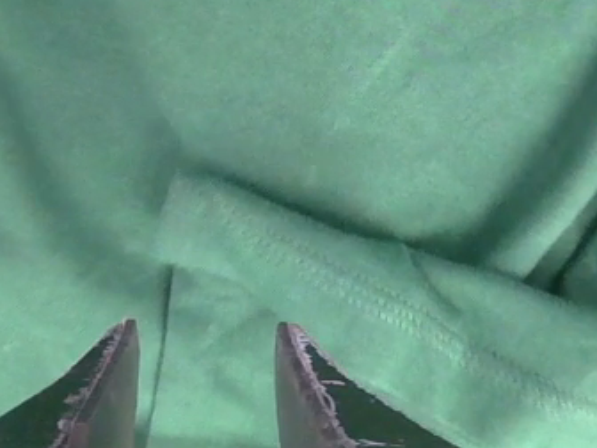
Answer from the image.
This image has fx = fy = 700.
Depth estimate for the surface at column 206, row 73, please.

0.175m or so.

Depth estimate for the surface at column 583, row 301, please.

0.202m or so.

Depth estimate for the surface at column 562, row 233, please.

0.199m or so.

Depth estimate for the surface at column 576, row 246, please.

0.201m or so.

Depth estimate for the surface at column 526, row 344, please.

0.192m or so.

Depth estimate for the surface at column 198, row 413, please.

0.215m or so.

